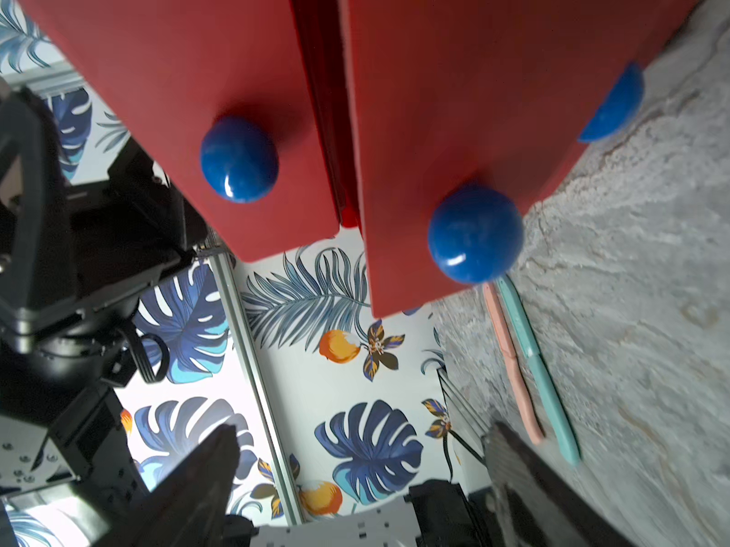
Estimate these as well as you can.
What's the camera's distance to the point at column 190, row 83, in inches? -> Approximately 2.9 in.
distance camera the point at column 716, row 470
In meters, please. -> Approximately 0.160 m.
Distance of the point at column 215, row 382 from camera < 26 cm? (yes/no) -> No.
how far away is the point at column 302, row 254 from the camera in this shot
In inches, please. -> Approximately 25.3 in.
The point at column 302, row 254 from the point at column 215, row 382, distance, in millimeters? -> Approximately 308 mm.
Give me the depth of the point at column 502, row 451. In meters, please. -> Approximately 0.095 m.
